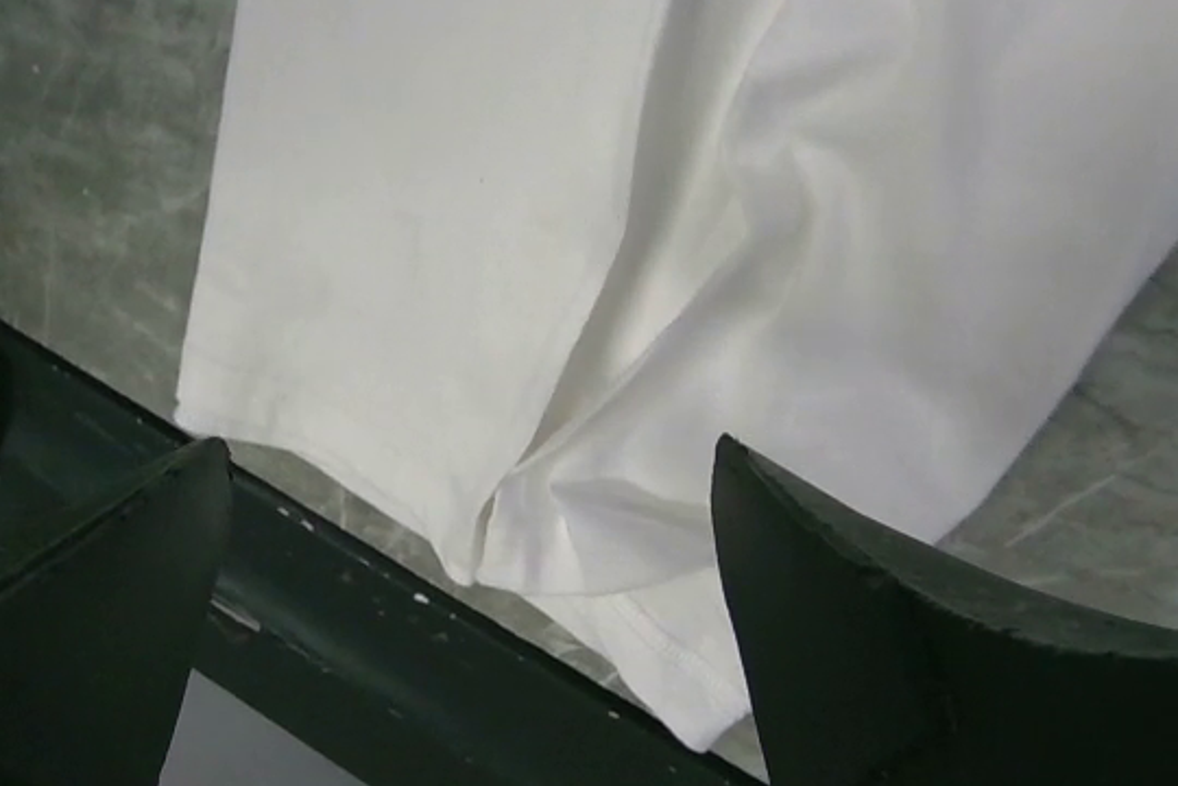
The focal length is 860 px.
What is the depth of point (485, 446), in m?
0.276
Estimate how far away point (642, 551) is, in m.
0.262
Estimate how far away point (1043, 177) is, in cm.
18.2
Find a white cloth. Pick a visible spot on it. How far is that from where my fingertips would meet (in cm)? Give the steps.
Where the fingertips would meet: pixel (466, 460), depth ≈ 14.9 cm
White cloth: pixel (884, 221), depth ≈ 19.9 cm
Forward = object depth − fingertip depth = 19.9 − 14.9 = 5.0 cm
Right of the fingertips ≈ 9.6 cm
Down from the fingertips ≈ -4.9 cm
Straight-line distance = √(forward² + right² + down²) = √(5.0² + 9.6² + (-4.9)²) = 11.9 cm
